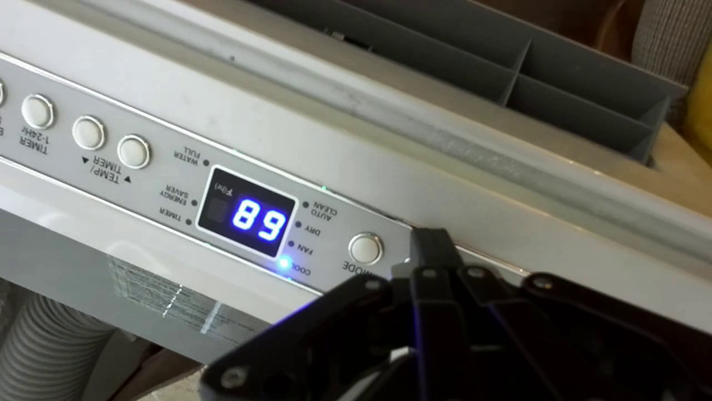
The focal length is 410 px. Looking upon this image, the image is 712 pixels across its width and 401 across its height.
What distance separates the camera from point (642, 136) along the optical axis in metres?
0.22

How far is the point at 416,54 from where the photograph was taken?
8.98 inches

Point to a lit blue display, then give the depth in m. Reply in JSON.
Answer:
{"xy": [248, 211], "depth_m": 0.187}

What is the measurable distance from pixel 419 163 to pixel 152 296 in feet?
0.63

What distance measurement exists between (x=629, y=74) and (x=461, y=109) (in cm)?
10.8

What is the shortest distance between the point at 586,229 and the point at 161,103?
0.19 m

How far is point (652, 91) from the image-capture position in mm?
220

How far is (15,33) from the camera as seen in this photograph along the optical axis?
0.18 metres

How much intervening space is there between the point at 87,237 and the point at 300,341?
0.526ft

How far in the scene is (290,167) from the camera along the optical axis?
0.18 m

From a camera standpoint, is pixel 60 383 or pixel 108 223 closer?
pixel 108 223

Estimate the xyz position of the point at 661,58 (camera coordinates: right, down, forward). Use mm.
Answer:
(335, -160, 452)

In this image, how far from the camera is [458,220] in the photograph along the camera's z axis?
17.8 centimetres

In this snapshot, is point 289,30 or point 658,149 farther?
point 658,149

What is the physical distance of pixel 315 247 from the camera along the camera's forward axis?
0.615ft

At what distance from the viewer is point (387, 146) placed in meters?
0.18

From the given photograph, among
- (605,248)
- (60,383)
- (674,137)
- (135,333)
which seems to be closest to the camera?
(605,248)

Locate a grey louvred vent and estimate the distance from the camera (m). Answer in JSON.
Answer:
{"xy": [517, 73], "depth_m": 0.218}

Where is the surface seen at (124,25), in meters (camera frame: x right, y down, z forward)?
(-0.107, -0.081, 0.186)

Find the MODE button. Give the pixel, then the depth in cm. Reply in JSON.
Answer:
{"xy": [365, 249], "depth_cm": 18.4}
